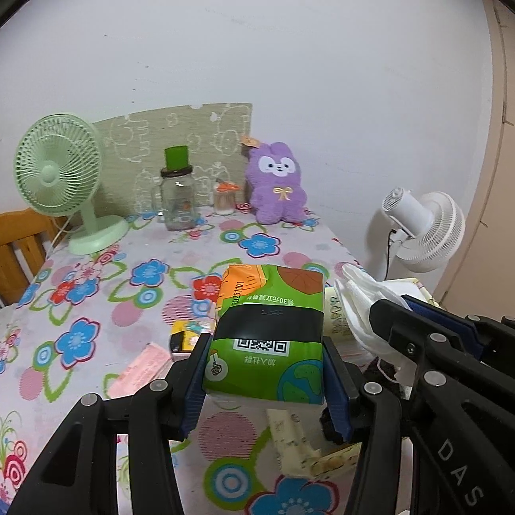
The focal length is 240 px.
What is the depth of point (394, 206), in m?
0.61
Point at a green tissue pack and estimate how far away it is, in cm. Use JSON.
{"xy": [269, 321], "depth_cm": 10.6}
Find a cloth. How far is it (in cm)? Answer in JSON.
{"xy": [364, 301], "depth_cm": 13.0}
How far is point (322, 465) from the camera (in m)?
0.11
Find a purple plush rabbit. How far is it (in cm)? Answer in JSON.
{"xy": [279, 183], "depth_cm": 52.9}
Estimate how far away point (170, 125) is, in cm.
48.8
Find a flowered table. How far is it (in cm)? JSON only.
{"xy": [75, 301], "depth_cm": 33.1}
